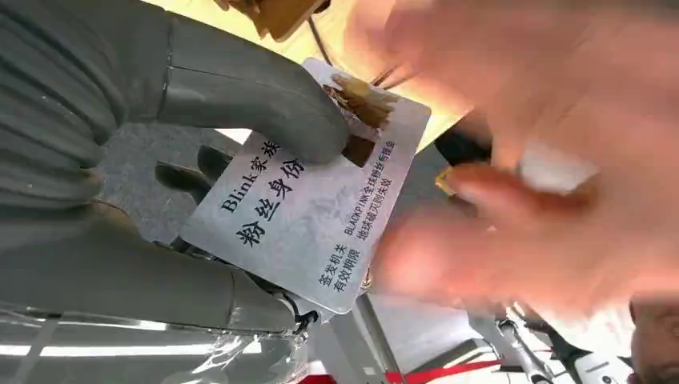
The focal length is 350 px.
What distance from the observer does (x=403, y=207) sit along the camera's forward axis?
231.8 centimetres

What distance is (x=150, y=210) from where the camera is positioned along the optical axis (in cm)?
151.2

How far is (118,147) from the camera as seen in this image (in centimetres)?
123.8

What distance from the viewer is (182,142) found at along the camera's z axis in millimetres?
1319

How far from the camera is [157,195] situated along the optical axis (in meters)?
1.47

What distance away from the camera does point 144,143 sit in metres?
1.27

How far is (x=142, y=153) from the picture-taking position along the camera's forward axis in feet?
4.23

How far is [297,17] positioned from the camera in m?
0.21
